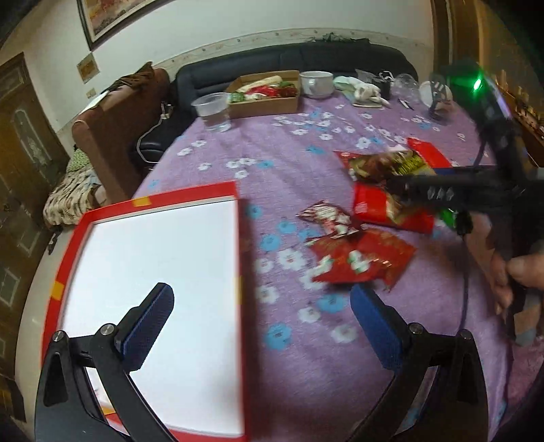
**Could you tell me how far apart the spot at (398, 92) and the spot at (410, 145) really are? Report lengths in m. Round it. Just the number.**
0.35

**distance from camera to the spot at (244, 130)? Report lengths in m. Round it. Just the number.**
0.38

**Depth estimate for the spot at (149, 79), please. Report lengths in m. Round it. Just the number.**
1.04

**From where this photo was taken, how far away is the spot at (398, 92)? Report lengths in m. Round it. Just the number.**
0.44

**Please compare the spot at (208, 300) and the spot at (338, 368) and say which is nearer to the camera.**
spot at (338, 368)

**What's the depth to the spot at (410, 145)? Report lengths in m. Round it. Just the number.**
0.27

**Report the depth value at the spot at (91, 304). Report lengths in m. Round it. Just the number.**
0.18

